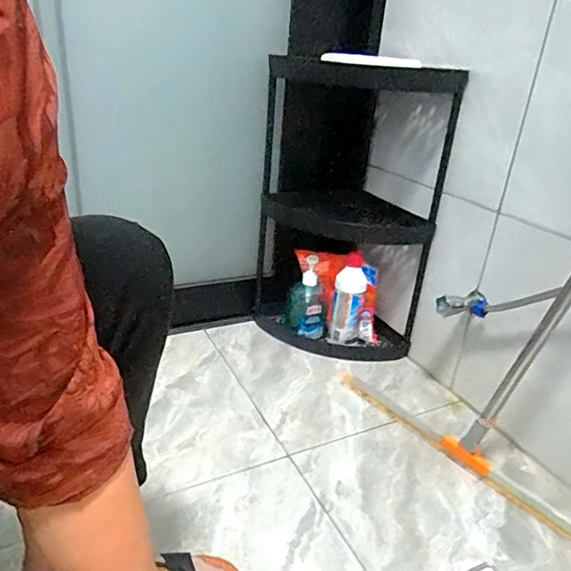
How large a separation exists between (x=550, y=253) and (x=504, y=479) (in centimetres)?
33.9

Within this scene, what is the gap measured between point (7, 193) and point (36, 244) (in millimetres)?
31

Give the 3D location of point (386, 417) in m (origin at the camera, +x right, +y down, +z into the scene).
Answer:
(0.176, 0.229, 0.851)

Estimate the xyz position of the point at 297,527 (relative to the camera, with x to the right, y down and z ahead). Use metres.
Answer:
(0.015, 0.318, 0.644)

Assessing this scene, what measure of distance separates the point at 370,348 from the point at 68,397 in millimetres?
837

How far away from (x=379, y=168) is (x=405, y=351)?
1.275 ft

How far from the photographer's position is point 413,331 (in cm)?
100.6

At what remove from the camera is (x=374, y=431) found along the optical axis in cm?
81.9

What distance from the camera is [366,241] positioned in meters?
1.043

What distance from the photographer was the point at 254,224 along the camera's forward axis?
3.400ft

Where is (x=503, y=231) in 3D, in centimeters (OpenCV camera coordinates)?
(35.1, -8.7, 78.8)

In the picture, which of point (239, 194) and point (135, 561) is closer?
point (135, 561)

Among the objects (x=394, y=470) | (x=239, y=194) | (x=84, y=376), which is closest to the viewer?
(x=84, y=376)

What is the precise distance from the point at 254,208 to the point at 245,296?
0.206 meters

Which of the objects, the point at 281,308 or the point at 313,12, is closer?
the point at 313,12

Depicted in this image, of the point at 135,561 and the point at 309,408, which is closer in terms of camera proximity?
the point at 135,561

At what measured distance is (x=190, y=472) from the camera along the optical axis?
28.27 inches

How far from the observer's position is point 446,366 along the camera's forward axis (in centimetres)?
94.3

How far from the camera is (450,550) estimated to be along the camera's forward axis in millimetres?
627

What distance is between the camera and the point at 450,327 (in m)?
0.923

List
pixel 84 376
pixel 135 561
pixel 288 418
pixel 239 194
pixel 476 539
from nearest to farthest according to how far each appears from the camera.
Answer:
pixel 84 376, pixel 135 561, pixel 476 539, pixel 288 418, pixel 239 194

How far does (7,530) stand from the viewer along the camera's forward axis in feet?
1.982

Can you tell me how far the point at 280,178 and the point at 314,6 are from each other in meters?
0.317
